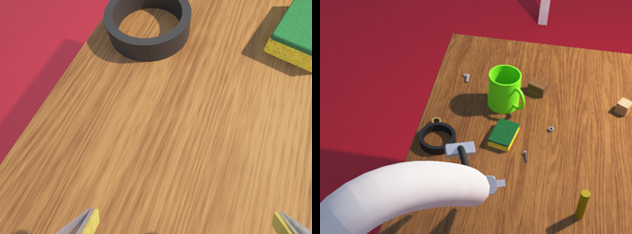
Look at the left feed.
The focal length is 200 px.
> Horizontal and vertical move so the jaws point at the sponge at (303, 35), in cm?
right by 12.1 centimetres, up by 10.4 centimetres
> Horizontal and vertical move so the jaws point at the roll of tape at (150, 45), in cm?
left by 2.8 centimetres, up by 9.4 centimetres
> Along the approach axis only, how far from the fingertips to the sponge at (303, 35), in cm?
13.0 centimetres
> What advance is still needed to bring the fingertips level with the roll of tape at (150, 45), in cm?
12.7 centimetres
